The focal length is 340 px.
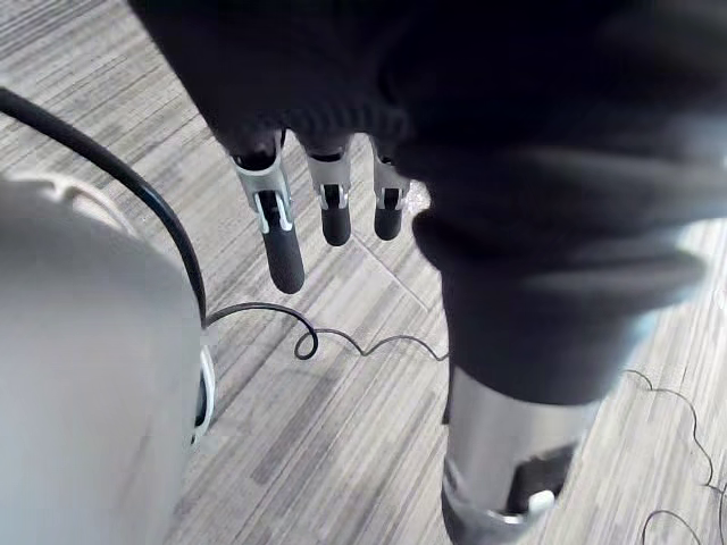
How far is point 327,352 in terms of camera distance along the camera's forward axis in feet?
2.08

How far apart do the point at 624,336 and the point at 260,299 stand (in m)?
0.59

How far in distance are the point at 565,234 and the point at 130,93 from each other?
2.340 feet

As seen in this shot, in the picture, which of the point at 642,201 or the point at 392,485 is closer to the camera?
the point at 642,201

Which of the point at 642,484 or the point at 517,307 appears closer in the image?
the point at 517,307

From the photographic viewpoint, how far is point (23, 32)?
49.5 cm

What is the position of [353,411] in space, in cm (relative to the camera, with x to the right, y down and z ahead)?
(-3.4, 23.8, 64.2)

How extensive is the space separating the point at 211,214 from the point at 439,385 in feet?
1.80

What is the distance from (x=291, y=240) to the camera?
15.1 centimetres

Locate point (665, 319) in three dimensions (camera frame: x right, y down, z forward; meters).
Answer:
(0.953, 0.116, 1.122)

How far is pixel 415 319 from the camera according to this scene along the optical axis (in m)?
0.72

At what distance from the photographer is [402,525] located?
0.66 m

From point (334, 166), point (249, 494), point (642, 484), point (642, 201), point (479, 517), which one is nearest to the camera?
point (642, 201)

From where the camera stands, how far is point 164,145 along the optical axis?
56.4cm

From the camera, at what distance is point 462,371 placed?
6.9cm

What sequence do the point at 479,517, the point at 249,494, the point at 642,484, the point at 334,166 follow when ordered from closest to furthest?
the point at 479,517 → the point at 334,166 → the point at 249,494 → the point at 642,484

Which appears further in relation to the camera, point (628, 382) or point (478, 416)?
point (628, 382)

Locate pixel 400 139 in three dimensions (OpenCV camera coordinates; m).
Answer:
(0.005, -0.026, 0.062)

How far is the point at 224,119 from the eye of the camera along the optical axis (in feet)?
0.26

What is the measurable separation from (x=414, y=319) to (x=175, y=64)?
2.225ft

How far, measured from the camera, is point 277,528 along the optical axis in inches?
22.17

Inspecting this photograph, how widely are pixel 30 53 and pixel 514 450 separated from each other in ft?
2.55

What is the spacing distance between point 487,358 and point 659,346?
1371mm
